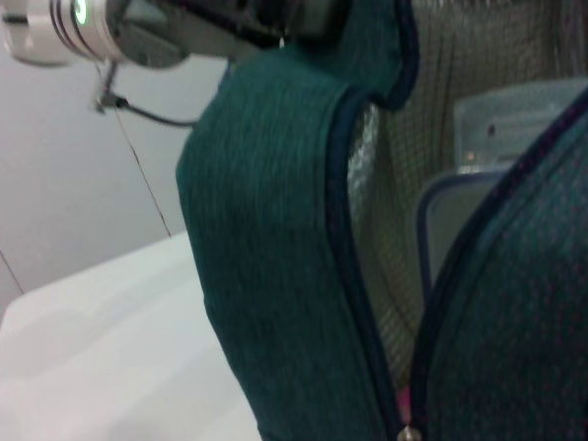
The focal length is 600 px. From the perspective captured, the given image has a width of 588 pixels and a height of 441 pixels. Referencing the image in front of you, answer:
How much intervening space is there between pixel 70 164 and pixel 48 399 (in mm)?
1052

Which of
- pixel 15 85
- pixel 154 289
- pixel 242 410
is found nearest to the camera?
pixel 242 410

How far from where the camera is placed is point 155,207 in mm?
1467

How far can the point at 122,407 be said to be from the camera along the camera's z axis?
372mm

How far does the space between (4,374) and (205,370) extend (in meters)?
0.183

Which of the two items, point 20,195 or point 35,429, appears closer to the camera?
point 35,429

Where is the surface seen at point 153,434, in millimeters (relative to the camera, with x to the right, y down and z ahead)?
(-78, 119, 336)

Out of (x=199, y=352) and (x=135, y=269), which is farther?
(x=135, y=269)

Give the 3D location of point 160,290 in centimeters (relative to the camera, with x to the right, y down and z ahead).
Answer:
(-11.8, 6.2, 53.0)

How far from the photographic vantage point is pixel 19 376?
453 mm

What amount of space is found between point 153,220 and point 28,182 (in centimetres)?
28.5

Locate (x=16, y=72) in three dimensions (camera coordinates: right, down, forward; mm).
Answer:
(-582, -310, 1285)

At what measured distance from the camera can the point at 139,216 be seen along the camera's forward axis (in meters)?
1.455

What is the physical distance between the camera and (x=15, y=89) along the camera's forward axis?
129.5 cm

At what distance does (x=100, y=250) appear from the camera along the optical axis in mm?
1458

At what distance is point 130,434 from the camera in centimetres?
34.2

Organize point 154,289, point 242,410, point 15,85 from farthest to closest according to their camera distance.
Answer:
point 15,85 > point 154,289 > point 242,410

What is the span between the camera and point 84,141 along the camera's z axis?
136.6 cm

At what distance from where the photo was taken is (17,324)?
55.2 cm

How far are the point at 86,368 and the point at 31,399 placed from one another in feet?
0.130

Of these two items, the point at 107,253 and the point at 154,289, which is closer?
the point at 154,289

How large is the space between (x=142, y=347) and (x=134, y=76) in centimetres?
102.0
